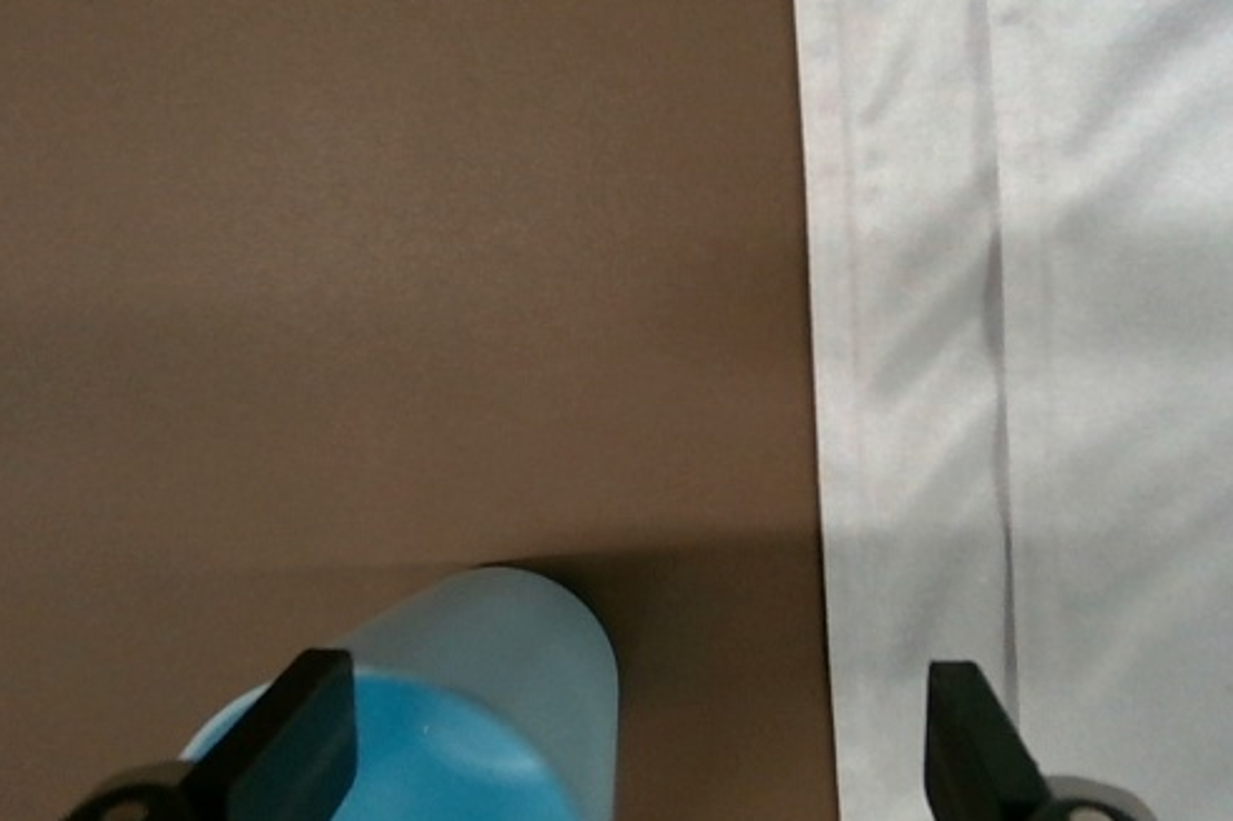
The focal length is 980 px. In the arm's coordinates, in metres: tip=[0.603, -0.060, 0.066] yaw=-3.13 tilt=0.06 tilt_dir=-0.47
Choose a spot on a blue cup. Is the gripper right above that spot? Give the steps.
Blue cup: at (455, 777)
Spot straight below the gripper: (678, 576)
Gap right in the picture ~ -0.050 m
Gap up in the picture ~ -0.042 m
Picture right, in the arm's axes = (cos(yaw), sin(yaw)) = (cos(-3.13), sin(-3.13)) = (-1.000, -0.012)
Picture up, in the arm's axes = (-sin(yaw), cos(yaw)) = (0.012, -1.000)
Move = gap right * picture right + gap up * picture up = -0.050 * (-1.000, -0.012) + (-0.042) * (0.012, -1.000) = (0.049, 0.043) m
Target = tip + move = (0.603, -0.060) + (0.049, 0.043) = (0.652, -0.017) m
Length of the move = sqrt(0.049**2 + 0.043**2) = 0.065 m
Lined up (within 0.02 m)? 0.065 >= 0.02, so no
